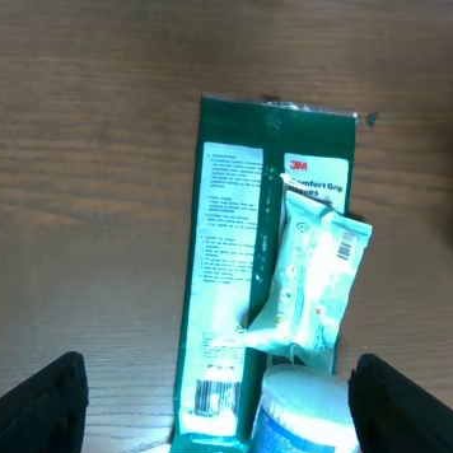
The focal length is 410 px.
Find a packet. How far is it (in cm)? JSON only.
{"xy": [293, 331], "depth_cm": 32.2}
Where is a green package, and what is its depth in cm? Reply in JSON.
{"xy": [265, 139], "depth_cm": 35.7}
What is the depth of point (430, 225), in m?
0.385
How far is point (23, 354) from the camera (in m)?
0.332
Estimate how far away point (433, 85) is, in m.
0.393
